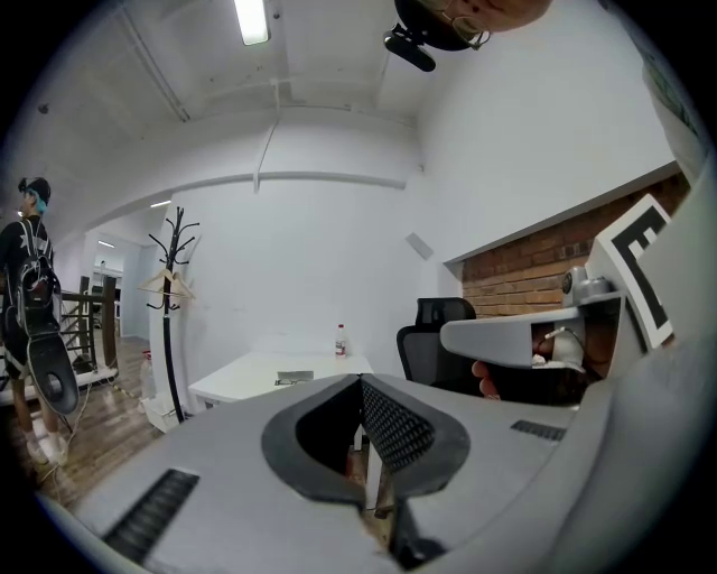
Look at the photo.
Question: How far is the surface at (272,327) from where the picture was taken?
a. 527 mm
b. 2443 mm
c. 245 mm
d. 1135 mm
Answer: d.

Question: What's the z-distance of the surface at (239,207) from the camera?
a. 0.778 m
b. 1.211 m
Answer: b.

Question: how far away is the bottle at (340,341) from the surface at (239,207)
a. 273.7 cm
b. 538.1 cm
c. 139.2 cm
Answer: c.

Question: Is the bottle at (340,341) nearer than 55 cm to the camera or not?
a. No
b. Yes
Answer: a.

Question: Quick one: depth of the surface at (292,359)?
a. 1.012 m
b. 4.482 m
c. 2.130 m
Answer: a.

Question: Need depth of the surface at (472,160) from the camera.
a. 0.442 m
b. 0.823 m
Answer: b.

